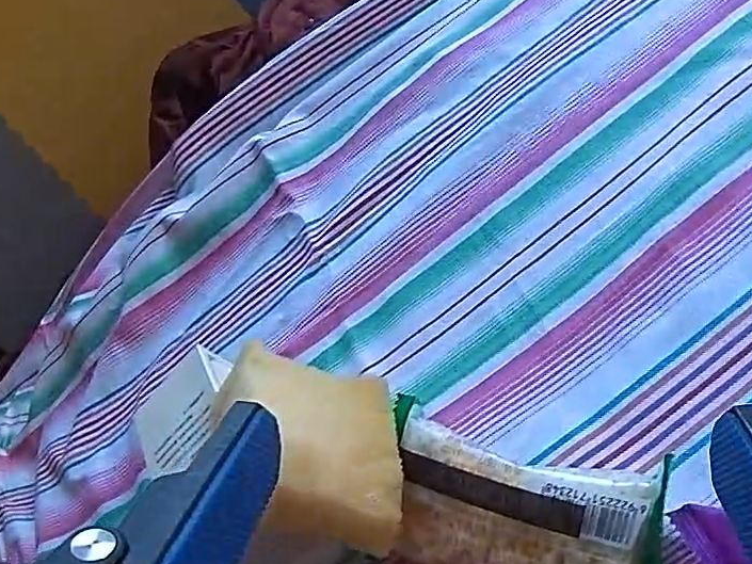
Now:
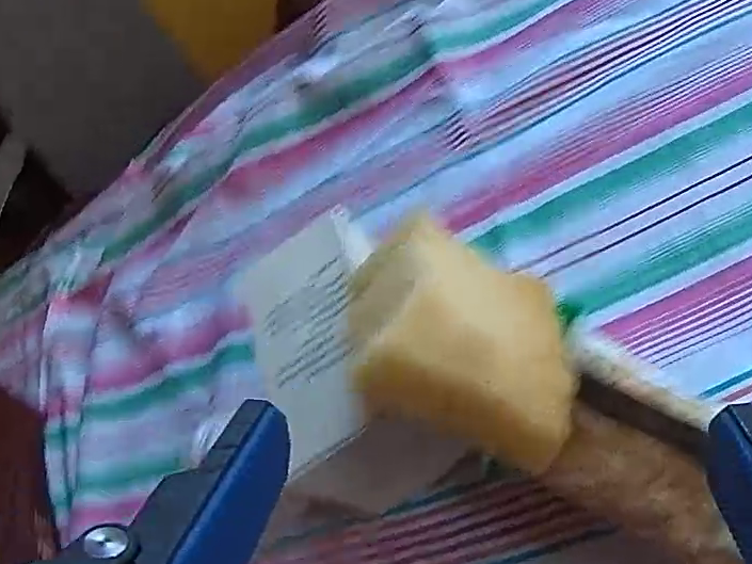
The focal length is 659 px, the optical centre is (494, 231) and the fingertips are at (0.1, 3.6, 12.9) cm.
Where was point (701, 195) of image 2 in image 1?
[519, 267]
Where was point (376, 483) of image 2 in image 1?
out of view
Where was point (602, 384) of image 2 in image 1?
[438, 464]
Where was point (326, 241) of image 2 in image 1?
[195, 375]
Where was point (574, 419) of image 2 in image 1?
[407, 503]
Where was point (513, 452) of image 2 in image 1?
[361, 542]
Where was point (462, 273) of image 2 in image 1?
[295, 389]
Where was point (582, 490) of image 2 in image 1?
[440, 563]
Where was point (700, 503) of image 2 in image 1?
[539, 557]
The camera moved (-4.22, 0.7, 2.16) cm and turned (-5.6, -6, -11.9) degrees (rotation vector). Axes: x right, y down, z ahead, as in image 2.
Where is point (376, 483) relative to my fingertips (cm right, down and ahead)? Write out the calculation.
Match in image 1: out of view, so can't triangulate
Depth by eye ≈ 20.6 cm
Right of the camera ≈ -3.9 cm
Down from the camera ≈ 8.4 cm
From the fingertips = (right, down, depth) - fingertips = (-3.9, 8.4, 20.6) - (0.1, 3.6, 12.9) = (-4.0, 4.8, 7.7) cm
If I closed now, would that point be between the fingertips? no
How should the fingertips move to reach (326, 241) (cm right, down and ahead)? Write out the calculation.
Match in image 1: (195, 375)
Lens distortion: too large to triangulate
Depth by eye ≈ 24.1 cm
Right of the camera ≈ -6.3 cm
Down from the camera ≈ 0.4 cm
From the fingertips = (right, down, depth) - fingertips = (-6.3, 0.4, 24.1) - (0.1, 3.6, 12.9) = (-6.4, -3.2, 11.2) cm
If I closed now, would that point be between the fingertips? no
